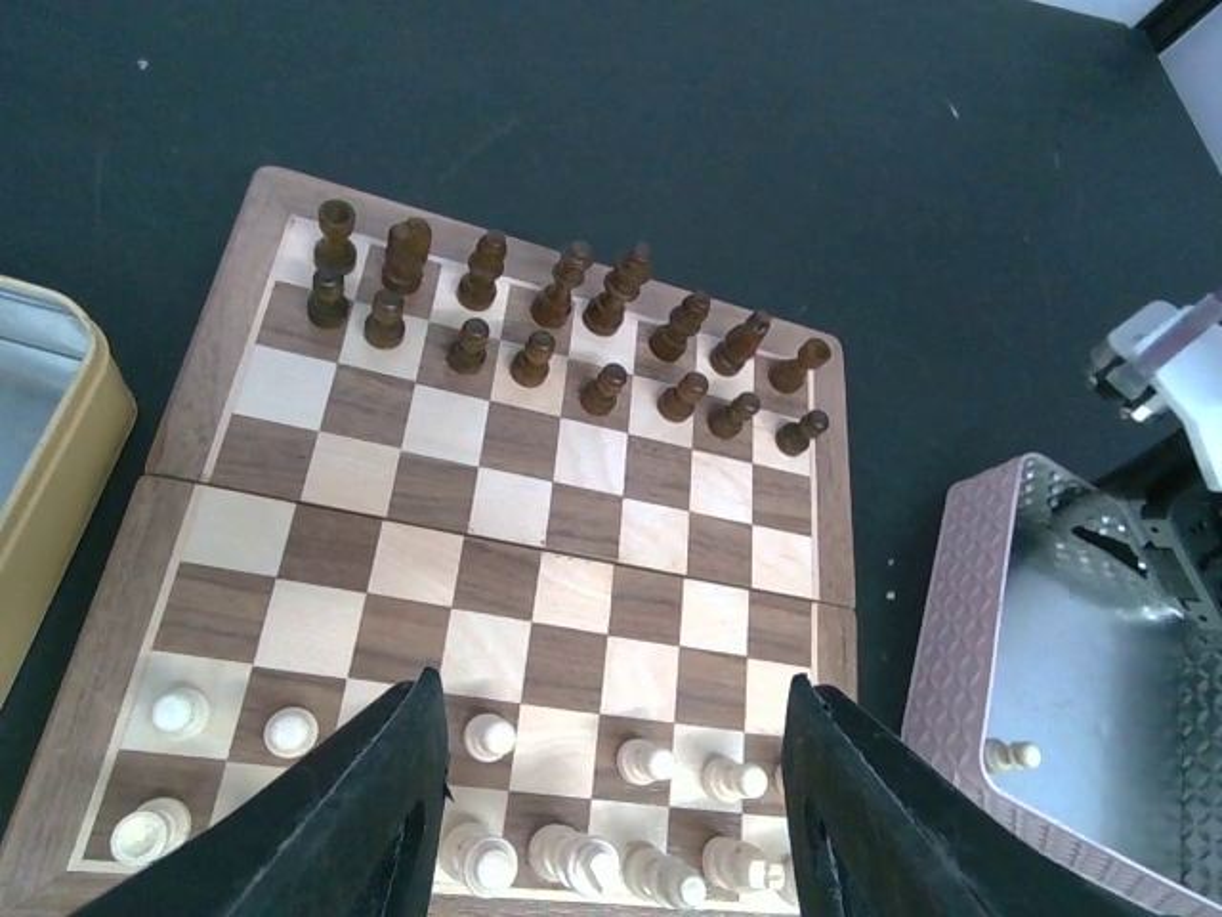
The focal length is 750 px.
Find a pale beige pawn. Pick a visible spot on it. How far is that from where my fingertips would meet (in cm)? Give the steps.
Where the fingertips would meet: at (618, 723), depth ~ 9.6 cm
Pale beige pawn: at (155, 830), depth ~ 20.0 cm
Forward = object depth - fingertip depth = 20.0 - 9.6 = 10.4 cm
Right of the fingertips ~ -12.4 cm
Down from the fingertips ~ 6.5 cm
Total distance = sqrt(forward**2 + right**2 + down**2) = sqrt(10.4**2 + (-12.4)**2 + 6.5**2) = 17.4 cm
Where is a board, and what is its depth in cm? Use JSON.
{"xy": [401, 516], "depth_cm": 28.0}
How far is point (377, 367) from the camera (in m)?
0.30
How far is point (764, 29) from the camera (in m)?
0.50
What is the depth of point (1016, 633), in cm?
38.6
